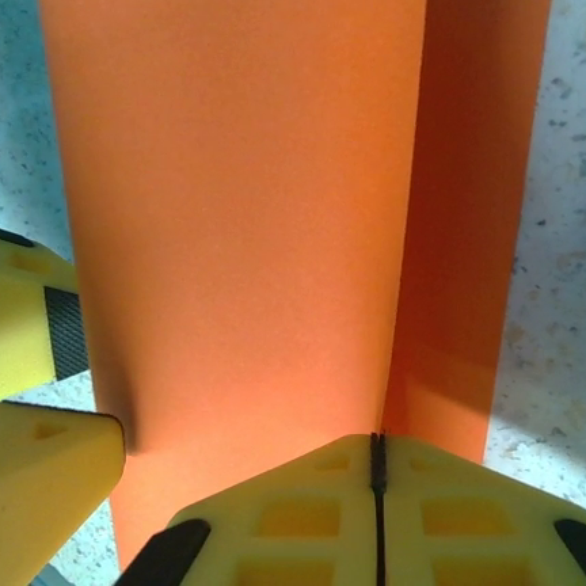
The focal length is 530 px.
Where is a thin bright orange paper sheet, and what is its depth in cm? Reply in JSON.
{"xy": [236, 73], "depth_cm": 8.5}
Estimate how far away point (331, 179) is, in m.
0.087
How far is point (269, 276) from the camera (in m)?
0.094
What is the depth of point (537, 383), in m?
0.094
